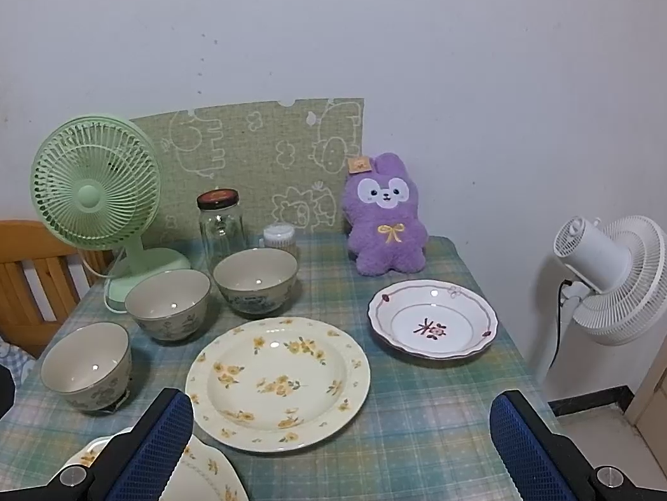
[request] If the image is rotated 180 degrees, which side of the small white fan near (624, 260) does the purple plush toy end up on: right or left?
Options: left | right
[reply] right
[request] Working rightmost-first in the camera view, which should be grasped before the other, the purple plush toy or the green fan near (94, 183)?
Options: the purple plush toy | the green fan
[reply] the purple plush toy
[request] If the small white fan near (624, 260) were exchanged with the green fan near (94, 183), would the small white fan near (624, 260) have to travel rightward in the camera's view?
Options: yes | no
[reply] no
